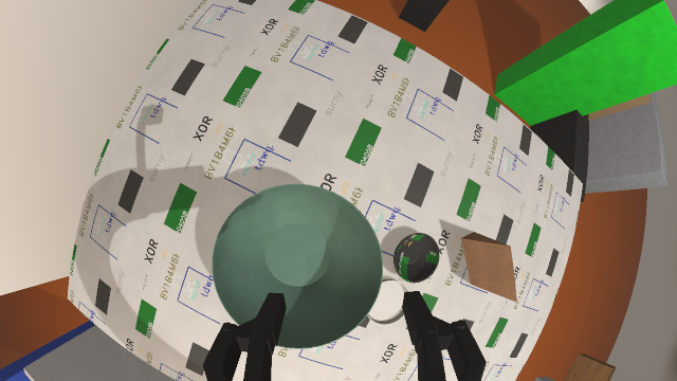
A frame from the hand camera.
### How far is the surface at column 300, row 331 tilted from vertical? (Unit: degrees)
13

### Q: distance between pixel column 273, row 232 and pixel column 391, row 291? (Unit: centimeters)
21.8

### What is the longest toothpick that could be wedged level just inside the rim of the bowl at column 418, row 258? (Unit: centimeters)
7.6

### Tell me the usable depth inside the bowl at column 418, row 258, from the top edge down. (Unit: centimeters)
2.9

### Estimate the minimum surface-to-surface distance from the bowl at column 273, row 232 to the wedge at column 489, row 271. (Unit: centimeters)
19.4

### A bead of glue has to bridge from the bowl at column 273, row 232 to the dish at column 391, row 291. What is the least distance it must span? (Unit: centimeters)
4.9

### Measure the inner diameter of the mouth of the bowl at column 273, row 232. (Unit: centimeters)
19.9

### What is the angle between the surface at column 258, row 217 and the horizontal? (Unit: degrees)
59

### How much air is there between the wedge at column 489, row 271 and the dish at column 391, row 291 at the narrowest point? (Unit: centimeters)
13.3

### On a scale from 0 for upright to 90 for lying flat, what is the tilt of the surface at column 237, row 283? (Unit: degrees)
22

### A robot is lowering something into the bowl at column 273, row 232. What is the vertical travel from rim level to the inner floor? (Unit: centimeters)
10.9

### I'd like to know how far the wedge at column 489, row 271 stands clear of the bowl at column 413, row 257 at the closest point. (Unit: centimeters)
6.9

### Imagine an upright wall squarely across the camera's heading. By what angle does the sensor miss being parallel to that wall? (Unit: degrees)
80

